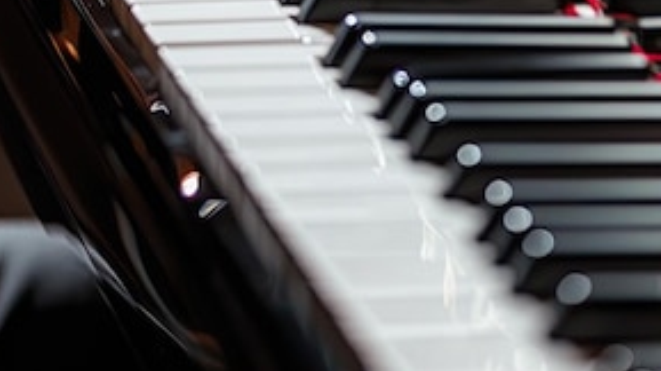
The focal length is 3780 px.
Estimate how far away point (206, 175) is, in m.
1.013
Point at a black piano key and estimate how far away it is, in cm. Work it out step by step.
Position in the image: (479, 30)
Opposite edges: (335, 35), (620, 30)
Size in pixels = sqrt((620 - 335)^2 + (35 - 30)^2) = 285 px
Physical size ≈ 8.0 cm
Distance from the camera = focal length * physical size / size in pixels = 3780 * 8.0 / 285 = 106.1 cm
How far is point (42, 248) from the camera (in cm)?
126.6
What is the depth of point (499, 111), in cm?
100.6
